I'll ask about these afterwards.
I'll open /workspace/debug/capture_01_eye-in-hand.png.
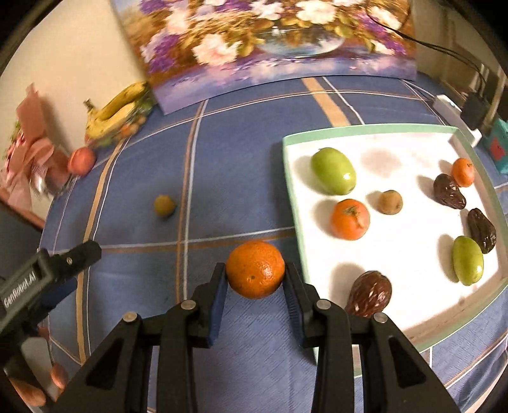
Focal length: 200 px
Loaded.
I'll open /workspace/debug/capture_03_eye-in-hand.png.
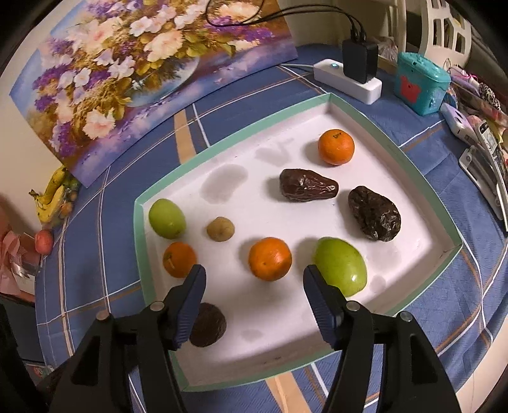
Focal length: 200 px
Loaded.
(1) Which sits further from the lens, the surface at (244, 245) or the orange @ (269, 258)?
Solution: surface at (244, 245)
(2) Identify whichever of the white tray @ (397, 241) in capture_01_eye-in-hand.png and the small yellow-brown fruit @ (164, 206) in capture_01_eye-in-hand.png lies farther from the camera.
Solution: small yellow-brown fruit
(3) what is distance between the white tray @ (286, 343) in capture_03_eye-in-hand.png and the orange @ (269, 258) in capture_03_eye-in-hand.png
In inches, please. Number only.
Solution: 3.1
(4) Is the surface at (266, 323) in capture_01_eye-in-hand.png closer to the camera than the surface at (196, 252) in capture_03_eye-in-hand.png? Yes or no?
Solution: yes
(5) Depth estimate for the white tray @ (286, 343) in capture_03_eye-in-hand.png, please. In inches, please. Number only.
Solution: 5.6
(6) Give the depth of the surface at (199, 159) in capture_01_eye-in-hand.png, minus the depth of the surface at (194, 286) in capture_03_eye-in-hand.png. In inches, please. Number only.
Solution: 6.3
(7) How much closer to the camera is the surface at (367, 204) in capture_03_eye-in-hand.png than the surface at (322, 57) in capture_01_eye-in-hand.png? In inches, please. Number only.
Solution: 4.5
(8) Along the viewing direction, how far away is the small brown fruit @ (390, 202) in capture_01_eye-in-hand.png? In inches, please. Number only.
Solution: 5.8
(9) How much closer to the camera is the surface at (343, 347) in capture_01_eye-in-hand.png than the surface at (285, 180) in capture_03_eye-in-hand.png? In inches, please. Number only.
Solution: 4.7
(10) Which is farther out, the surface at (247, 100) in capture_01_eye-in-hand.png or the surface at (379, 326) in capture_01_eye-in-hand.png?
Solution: surface at (247, 100) in capture_01_eye-in-hand.png
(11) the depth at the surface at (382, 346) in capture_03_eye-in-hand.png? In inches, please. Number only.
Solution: 4.5
